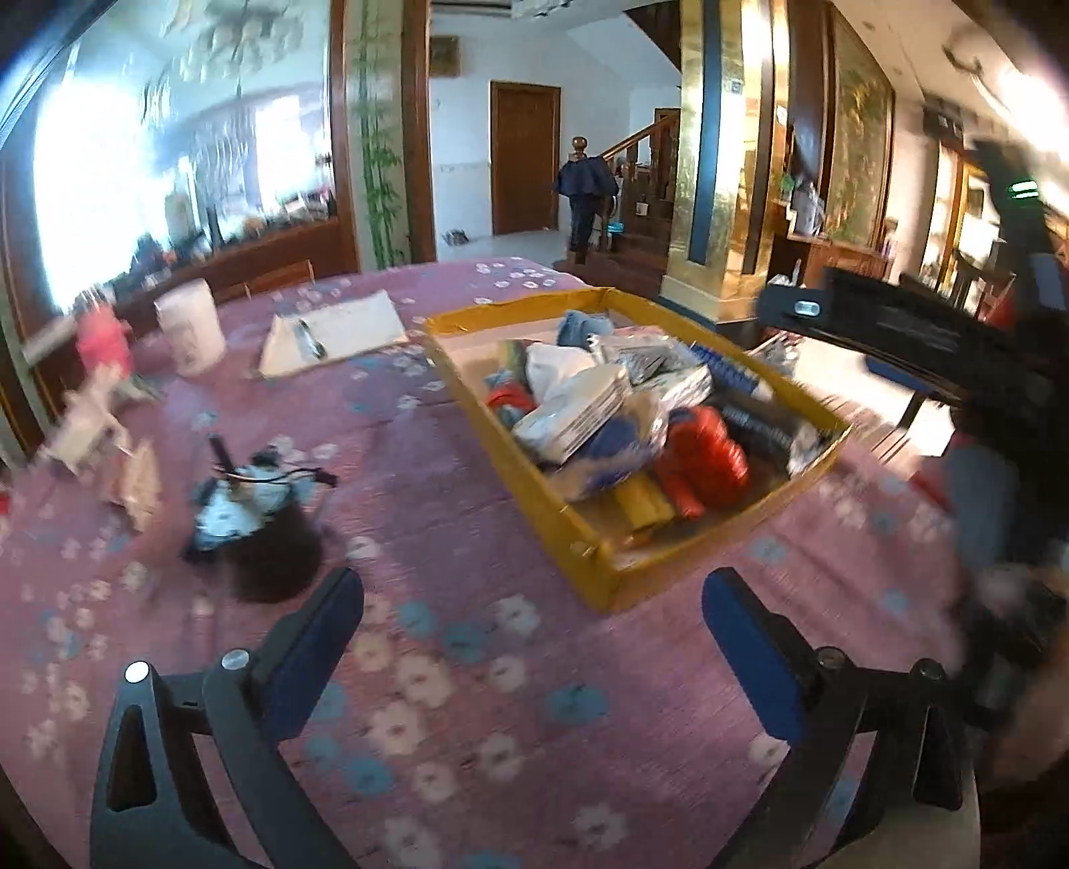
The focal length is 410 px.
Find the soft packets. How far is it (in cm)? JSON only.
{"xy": [582, 408], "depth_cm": 21.1}
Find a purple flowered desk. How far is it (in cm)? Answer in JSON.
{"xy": [468, 669], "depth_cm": 16.5}
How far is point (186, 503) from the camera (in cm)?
23.3
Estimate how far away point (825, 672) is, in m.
0.057
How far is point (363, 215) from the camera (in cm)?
110.3
